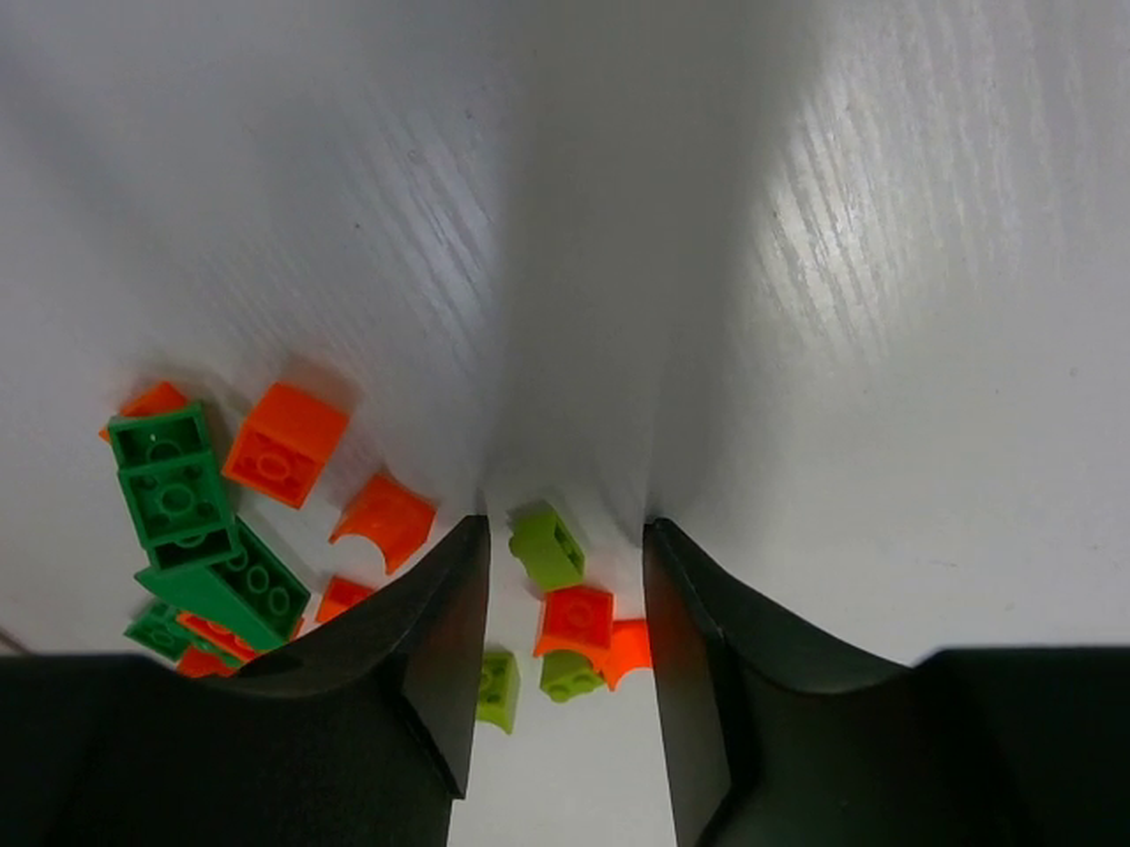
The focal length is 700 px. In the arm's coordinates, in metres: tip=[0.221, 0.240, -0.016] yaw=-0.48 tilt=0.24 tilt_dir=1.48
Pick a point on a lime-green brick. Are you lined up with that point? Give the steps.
Lime-green brick: pixel (500, 683)
Where the gripper would land: (564, 532)
Error right in the image ≈ -0.017 m
Error up in the image ≈ -0.050 m
Image right, in the arm's axes = (cos(yaw), sin(yaw)) = (cos(-0.48), sin(-0.48)) = (0.887, -0.462)
Image up, in the arm's axes = (-sin(yaw), cos(yaw)) = (0.462, 0.887)
Move = error right × image right + error up × image up = -0.017 × (0.887, -0.462) + (-0.050) × (0.462, 0.887) = (-0.038, -0.036) m
Target = tip + move = (0.221, 0.240) + (-0.038, -0.036) = (0.183, 0.204) m
Distance to move = √((-0.038)² + (-0.036)²) = 0.052 m
Lined up (within 0.02 m)? 0.052 ≥ 0.02, so no
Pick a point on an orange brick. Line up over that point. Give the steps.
Orange brick: pixel (288, 436)
Where the gripper would land: (564, 532)
Error right in the image ≈ -0.048 m
Error up in the image ≈ 0.031 m
Image right, in the arm's axes = (cos(yaw), sin(yaw)) = (cos(-0.48), sin(-0.48)) = (0.887, -0.462)
Image up, in the arm's axes = (-sin(yaw), cos(yaw)) = (0.462, 0.887)
Move = error right × image right + error up × image up = -0.048 × (0.887, -0.462) + 0.031 × (0.462, 0.887) = (-0.028, 0.050) m
Target = tip + move = (0.221, 0.240) + (-0.028, 0.050) = (0.193, 0.290) m
Distance to move = √((-0.028)² + 0.050²) = 0.057 m
Lined up before moving (within 0.02 m)? 0.057 ≥ 0.02, so no
